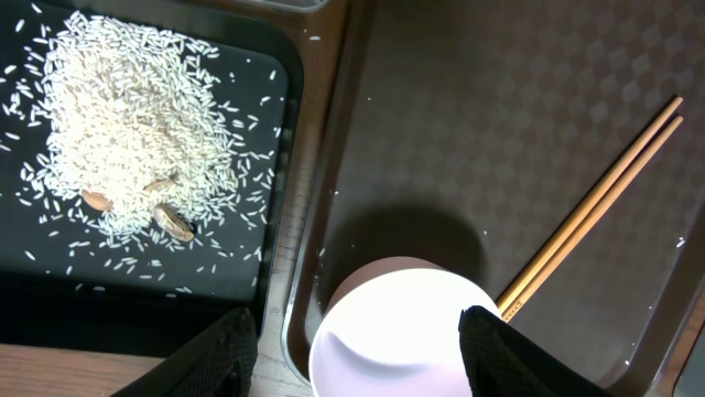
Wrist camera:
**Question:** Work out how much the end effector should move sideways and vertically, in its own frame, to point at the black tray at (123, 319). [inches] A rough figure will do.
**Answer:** 6 to the left and 4 down

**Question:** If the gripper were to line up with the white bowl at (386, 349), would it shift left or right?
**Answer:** right

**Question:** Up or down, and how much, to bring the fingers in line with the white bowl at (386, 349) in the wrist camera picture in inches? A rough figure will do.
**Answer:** 5 down

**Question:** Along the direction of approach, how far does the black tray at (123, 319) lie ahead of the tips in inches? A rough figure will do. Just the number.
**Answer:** 4

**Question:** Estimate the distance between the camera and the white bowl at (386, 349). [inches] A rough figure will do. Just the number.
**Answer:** 10

